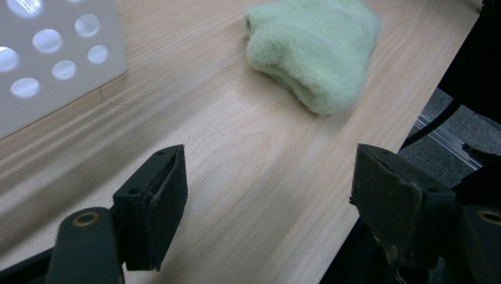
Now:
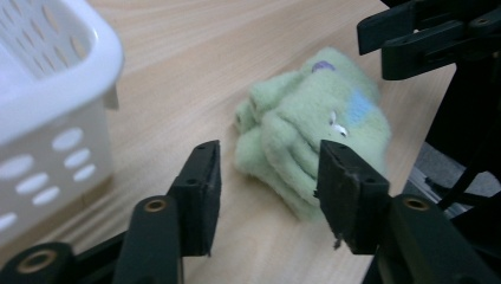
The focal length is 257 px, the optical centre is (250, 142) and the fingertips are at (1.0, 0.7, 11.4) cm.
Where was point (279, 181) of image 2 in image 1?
[288, 79]
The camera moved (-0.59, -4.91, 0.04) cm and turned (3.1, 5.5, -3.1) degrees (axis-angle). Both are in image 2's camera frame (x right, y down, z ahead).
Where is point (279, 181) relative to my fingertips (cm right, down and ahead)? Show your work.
Match in image 1: (288, 79)
Lens distortion: small
Without the rotation = (288, 79) rotated by (-3.1, -5.5, 3.1) degrees = (266, 96)
Disparity in y = 96 - 181 = -85 px
Pixels from centre = 96 - 142 = -46 px
Depth = (focal length × move down - pixels from centre × move ahead) / disparity = (257 × (-4.91) - (-46) × 0.04) / (-85) = (-1261.87 - (-1.84)) / (-85) = -1260.03 / (-85) = 14.8 cm
Right of the camera = (x - centre x) × depth / focal length = (279 - 250) × 14.8 / 257 = 1.7 cm
Down from the camera = (y - centre y) × depth / focal length = (181 - 142) × 14.8 / 257 = 2.2 cm
Offset = (right, down, depth) - fingertips = (1.7, 2.2, 14.8) - (1.0, 0.7, 11.4) = (0.7, 1.5, 3.4) cm
If I closed now, would that point be between the fingertips? no
